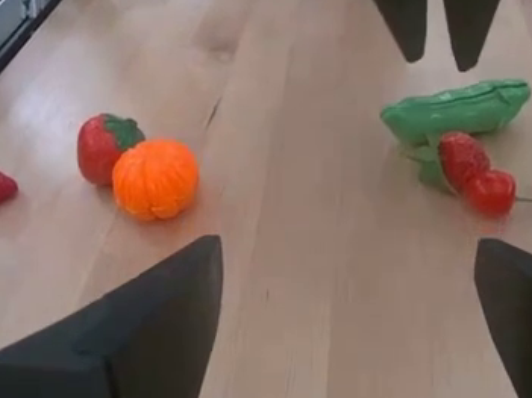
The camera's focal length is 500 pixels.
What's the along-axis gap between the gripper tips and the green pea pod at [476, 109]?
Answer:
Around 0.202 meters to go.
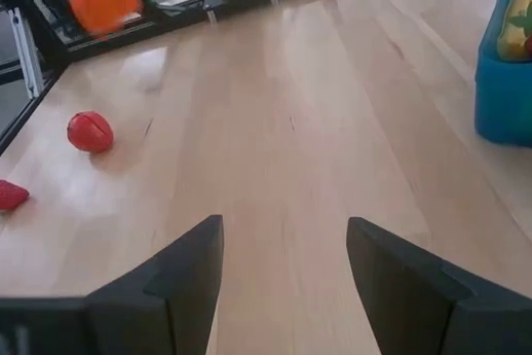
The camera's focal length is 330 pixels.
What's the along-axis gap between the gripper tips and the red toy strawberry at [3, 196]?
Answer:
Around 0.221 meters to go.
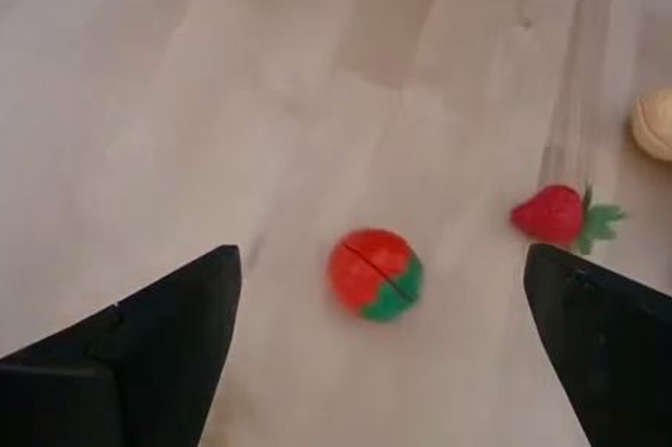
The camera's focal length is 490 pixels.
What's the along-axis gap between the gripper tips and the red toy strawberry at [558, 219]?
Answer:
Around 0.131 meters to go.
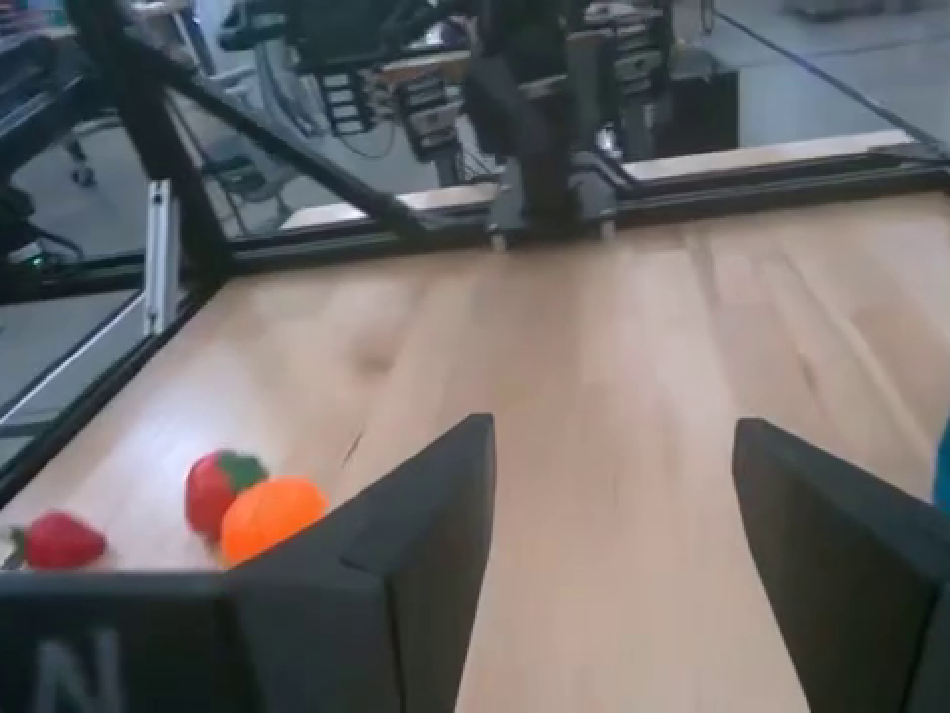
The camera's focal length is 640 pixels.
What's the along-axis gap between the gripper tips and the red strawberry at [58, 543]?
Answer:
Around 0.193 meters to go.
